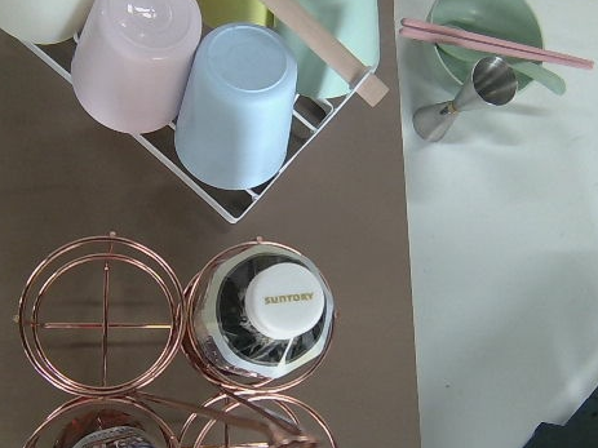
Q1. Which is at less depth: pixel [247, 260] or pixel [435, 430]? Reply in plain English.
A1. The nearer one is pixel [247, 260].

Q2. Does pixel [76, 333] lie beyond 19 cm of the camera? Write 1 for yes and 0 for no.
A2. 1

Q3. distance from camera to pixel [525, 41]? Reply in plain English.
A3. About 67.0 cm.

